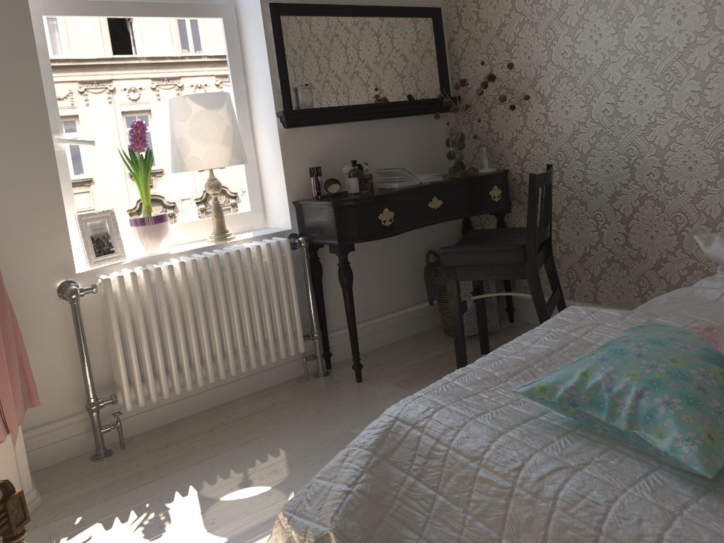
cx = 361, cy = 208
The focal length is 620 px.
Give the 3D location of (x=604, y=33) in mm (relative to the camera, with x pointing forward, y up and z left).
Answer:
(2704, 759, -1050)

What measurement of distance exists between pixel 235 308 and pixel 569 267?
5.30ft

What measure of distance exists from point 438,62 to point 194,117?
4.75 ft

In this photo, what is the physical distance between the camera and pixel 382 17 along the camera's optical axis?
322 cm

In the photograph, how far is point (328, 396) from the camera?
266cm

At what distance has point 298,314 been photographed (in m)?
2.77

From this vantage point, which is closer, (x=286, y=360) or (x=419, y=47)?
(x=286, y=360)

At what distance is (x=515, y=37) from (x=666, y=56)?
2.57 feet

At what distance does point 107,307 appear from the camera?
2349 mm

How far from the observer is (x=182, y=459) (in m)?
2.26

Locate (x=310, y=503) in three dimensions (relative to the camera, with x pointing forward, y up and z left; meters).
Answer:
(1.29, -0.61, 0.11)

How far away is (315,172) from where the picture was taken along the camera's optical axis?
3.01 meters

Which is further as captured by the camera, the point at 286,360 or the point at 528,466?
the point at 286,360

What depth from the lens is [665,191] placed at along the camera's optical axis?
259 cm

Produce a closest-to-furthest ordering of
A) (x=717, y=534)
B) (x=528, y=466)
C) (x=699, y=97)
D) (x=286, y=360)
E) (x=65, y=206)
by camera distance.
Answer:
(x=717, y=534), (x=528, y=466), (x=699, y=97), (x=65, y=206), (x=286, y=360)

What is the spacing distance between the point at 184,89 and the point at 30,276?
107 cm

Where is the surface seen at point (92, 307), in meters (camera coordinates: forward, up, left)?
(2.43, -0.39, 1.05)

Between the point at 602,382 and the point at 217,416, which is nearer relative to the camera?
the point at 602,382

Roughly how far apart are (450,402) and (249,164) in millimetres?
2042

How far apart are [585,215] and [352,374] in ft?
4.32

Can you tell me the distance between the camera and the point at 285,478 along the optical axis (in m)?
2.04

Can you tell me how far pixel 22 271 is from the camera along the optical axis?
90.4 inches

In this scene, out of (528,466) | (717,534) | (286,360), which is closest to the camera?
(717,534)
